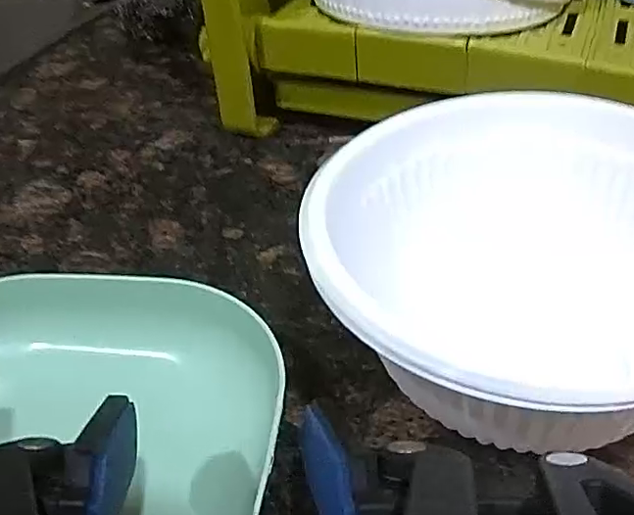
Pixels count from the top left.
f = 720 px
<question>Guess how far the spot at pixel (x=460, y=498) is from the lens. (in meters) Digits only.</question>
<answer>0.083</answer>
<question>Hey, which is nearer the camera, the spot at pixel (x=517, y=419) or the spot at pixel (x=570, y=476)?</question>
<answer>spot at pixel (x=570, y=476)</answer>
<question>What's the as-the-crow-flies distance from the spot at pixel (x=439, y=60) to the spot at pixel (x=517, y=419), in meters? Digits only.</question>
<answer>0.178</answer>
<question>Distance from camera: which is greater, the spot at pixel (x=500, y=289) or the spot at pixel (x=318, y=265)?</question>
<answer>spot at pixel (x=500, y=289)</answer>
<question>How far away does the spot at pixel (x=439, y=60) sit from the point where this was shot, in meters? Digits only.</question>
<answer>0.294</answer>
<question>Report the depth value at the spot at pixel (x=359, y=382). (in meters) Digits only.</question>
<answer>0.226</answer>
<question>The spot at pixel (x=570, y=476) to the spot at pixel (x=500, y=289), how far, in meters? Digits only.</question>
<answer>0.148</answer>
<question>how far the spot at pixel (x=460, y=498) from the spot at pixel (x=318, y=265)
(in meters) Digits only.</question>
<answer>0.097</answer>
